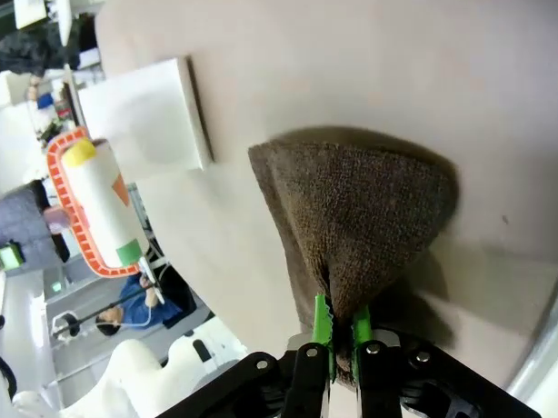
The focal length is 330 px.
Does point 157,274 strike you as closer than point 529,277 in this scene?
No

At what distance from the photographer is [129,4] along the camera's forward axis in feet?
1.077

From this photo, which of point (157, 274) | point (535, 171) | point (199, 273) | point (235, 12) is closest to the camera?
point (535, 171)

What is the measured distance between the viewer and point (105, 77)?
58.5 centimetres

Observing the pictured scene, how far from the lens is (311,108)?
17.2 centimetres

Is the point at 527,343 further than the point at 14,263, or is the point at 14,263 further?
the point at 14,263

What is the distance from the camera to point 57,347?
11.585ft

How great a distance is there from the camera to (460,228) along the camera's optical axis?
0.126 m

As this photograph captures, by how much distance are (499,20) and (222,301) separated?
499 mm

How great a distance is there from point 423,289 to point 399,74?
4.13 inches

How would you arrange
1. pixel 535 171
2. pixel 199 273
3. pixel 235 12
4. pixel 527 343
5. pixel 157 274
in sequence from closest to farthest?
pixel 535 171 → pixel 527 343 → pixel 235 12 → pixel 199 273 → pixel 157 274

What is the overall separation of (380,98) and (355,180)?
0.125ft

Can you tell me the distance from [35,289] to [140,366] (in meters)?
5.250

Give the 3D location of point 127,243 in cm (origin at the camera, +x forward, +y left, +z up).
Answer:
(24.6, 12.1, -2.8)

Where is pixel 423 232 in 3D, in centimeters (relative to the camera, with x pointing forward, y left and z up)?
(12.1, -5.6, -0.9)

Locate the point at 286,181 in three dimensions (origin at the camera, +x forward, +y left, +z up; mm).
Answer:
(169, -4, 14)

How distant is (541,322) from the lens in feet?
0.336

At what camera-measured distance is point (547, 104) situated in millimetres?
78

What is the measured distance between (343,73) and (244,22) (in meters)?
0.083

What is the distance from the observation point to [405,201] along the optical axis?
0.396ft

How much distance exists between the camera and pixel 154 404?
57.4 centimetres

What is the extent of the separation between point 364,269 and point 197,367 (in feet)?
2.182

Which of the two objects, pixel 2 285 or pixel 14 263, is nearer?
pixel 14 263
